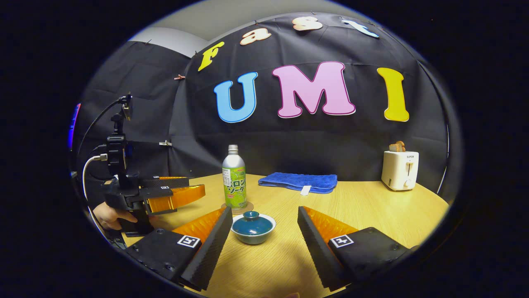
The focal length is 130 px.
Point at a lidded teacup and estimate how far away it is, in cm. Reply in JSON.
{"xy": [253, 227], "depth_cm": 18.5}
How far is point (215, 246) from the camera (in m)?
0.070
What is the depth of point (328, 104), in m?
0.529
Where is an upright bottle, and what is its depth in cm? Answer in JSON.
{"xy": [234, 178], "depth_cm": 34.5}
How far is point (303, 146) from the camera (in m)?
0.656
